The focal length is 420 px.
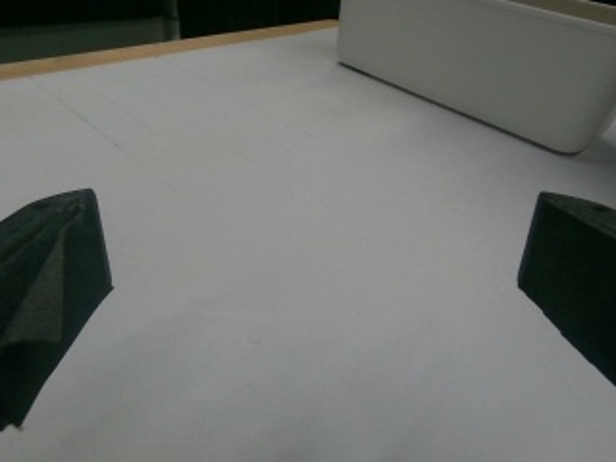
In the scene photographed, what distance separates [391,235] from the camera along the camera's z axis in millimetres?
238

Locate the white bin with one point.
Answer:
[503, 68]

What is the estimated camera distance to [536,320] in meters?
0.200

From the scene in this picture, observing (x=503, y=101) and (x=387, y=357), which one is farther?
(x=503, y=101)

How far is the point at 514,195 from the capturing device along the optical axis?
290 mm

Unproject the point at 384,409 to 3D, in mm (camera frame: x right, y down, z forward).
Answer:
(28, 66, 155)

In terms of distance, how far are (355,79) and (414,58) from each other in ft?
0.223

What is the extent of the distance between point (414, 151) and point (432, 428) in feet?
0.721

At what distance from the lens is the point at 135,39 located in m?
1.722

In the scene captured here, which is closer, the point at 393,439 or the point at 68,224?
the point at 68,224

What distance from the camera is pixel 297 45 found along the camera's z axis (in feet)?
1.694

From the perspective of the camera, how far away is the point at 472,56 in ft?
1.154

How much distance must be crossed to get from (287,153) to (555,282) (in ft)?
0.768

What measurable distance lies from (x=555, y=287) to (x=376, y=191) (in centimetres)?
19.4

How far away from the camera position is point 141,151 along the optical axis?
277mm

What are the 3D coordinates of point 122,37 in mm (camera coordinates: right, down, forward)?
(-764, -795, 1682)

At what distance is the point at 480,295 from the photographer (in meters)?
0.209

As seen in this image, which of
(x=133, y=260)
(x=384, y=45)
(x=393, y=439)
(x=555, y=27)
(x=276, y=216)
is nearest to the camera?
(x=393, y=439)
